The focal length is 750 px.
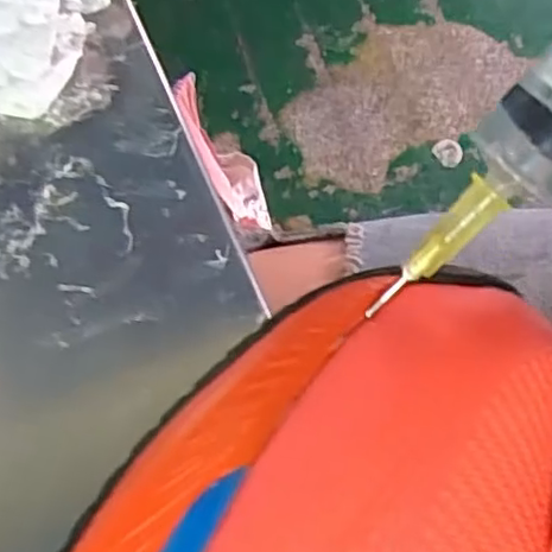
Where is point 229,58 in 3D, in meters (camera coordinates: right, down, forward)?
(-0.074, -0.350, 1.211)

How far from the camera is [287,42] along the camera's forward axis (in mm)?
1217

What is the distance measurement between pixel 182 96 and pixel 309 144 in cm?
48.9

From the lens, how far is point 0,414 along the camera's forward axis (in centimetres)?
24.7

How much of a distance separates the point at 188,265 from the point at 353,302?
0.491 ft

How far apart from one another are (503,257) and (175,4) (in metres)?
1.041

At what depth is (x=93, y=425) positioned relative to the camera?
0.243 meters

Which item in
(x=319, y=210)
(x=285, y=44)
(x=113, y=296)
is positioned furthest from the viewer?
(x=285, y=44)

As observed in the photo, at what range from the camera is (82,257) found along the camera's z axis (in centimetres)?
26.6

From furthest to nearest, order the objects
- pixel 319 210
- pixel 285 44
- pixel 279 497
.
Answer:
pixel 285 44, pixel 319 210, pixel 279 497

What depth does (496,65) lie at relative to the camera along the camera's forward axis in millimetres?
1185

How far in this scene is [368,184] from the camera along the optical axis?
3.614 ft

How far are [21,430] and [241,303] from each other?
8.1 cm

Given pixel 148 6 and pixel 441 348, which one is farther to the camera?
pixel 148 6

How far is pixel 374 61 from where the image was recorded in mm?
1191

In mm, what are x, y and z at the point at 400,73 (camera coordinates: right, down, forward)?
(198, -323, 1179)

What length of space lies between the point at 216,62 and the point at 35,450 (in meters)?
1.040

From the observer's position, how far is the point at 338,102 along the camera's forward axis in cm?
116.9

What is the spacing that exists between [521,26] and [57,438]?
3.893 ft

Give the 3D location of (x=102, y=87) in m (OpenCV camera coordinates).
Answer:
(-0.067, -0.073, 0.293)

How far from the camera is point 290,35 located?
1.222 meters

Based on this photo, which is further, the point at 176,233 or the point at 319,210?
the point at 319,210

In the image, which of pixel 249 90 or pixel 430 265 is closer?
pixel 430 265
